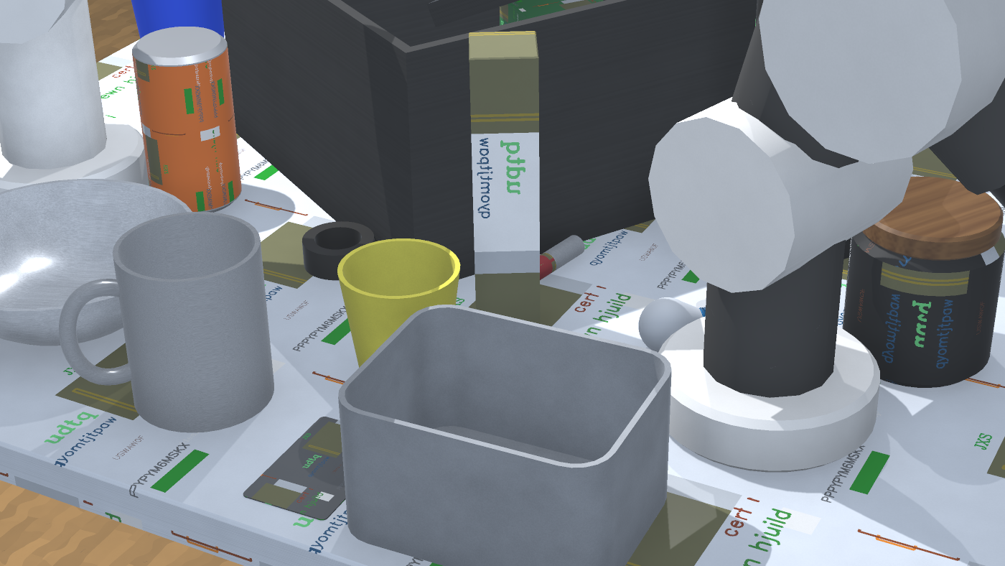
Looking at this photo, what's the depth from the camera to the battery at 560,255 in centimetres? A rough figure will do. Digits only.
118
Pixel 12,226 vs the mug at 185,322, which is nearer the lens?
mug at 185,322
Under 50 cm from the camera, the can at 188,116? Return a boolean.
false
